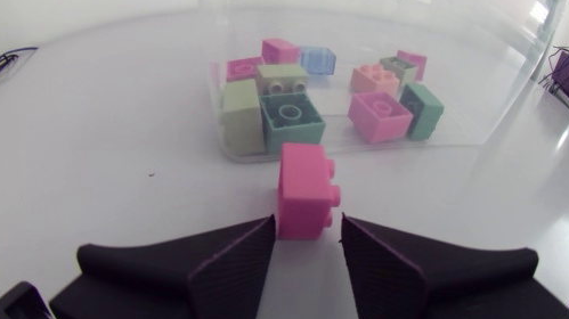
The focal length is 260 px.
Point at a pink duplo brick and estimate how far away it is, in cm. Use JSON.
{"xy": [309, 195], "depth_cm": 9.2}
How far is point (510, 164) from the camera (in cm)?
19.1
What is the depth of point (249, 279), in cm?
7.1
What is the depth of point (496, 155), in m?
0.197
